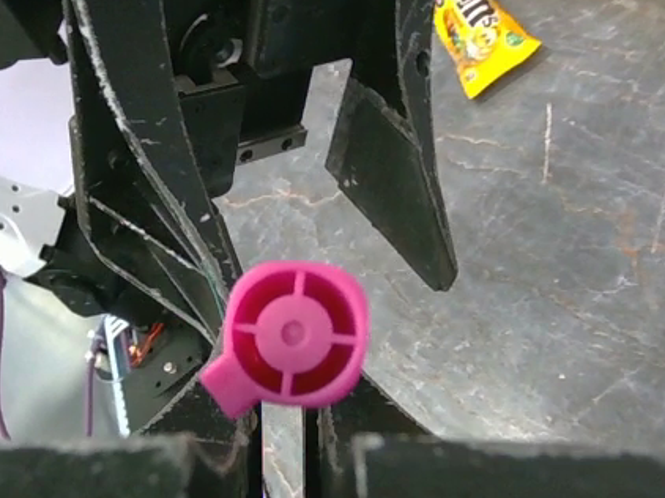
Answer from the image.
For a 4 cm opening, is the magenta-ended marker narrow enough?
Yes
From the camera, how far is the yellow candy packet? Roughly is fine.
50 cm
